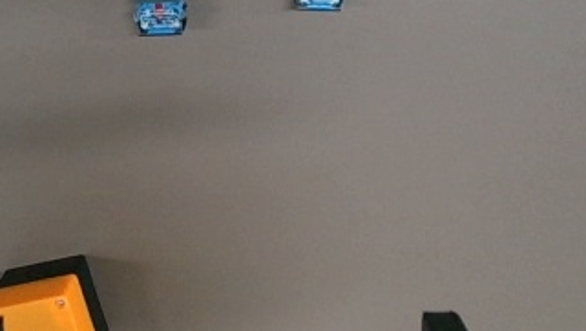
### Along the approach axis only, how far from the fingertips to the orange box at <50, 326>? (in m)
Approx. 0.359 m.

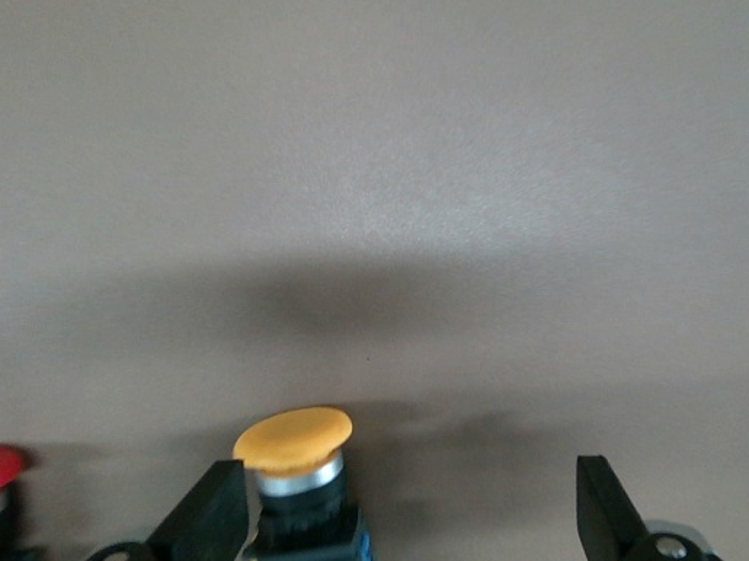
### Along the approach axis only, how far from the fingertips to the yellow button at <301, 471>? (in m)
Approx. 0.022 m.

